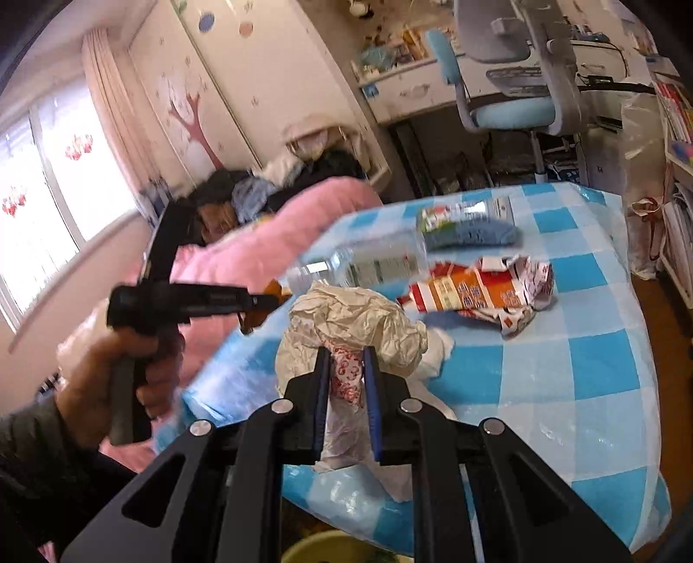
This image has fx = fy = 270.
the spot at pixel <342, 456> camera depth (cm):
11
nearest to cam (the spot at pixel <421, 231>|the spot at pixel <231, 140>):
spot at pixel <421, 231>
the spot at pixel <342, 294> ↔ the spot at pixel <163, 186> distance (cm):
172
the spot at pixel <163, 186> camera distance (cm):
126
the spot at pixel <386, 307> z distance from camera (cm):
14
